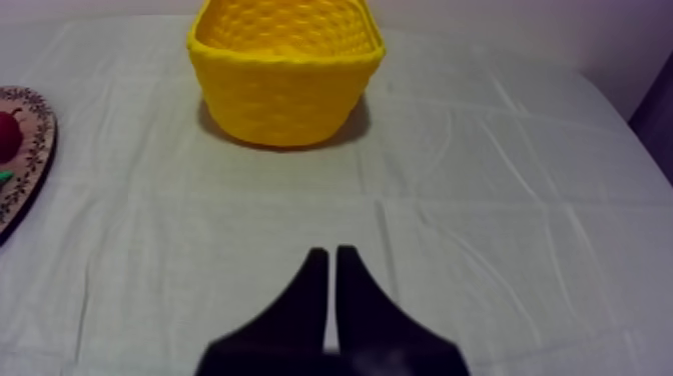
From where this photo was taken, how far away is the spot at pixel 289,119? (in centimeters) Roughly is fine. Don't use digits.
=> thirty-four centimetres
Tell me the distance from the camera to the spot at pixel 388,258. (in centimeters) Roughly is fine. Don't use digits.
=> thirty-one centimetres
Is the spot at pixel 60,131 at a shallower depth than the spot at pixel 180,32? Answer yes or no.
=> yes
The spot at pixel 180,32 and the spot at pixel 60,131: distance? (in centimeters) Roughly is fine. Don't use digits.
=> twenty-five centimetres
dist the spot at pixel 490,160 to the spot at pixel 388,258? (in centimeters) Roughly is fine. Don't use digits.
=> nineteen centimetres
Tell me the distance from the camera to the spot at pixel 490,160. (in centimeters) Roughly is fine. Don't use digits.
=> forty-two centimetres
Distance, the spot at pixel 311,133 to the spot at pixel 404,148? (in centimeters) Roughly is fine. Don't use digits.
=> ten centimetres
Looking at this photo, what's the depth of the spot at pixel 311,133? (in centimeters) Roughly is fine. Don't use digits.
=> thirty-six centimetres
